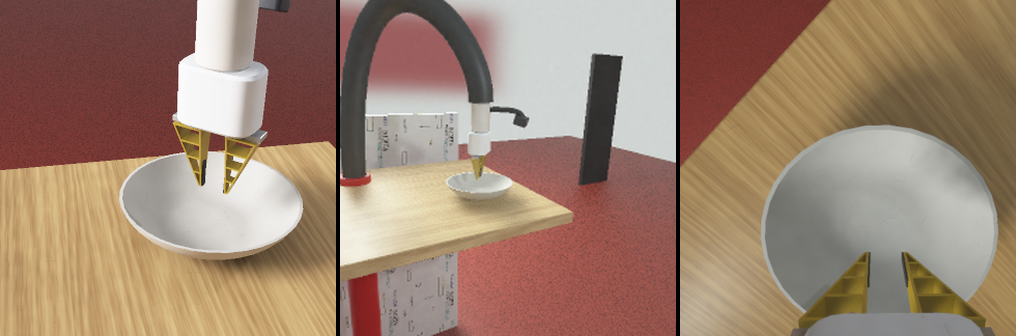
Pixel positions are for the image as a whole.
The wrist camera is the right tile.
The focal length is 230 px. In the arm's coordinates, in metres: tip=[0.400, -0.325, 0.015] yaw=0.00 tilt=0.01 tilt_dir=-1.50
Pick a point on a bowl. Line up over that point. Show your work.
Bowl: pixel (878, 215)
Spot straight below the gripper: (883, 225)
Error right in the image ≈ -0.005 m
Error up in the image ≈ 0.010 m
Image right, in the arm's axes = (cos(yaw), sin(yaw)) = (cos(0.00), sin(0.00)) = (1.000, 0.000)
Image up, in the arm's axes = (-sin(yaw), cos(yaw)) = (0.000, 1.000)
Move = error right · image right + error up · image up = -0.005 · (1.000, 0.000) + 0.010 · (0.000, 1.000) = (-0.005, 0.010) m
New position = tip + move = (0.400, -0.325) + (-0.005, 0.010) = (0.395, -0.315) m
Distance to move = √((-0.005)² + 0.010²) = 0.011 m
Lined up before moving (within 0.02 m)? 0.011 < 0.02, so yes
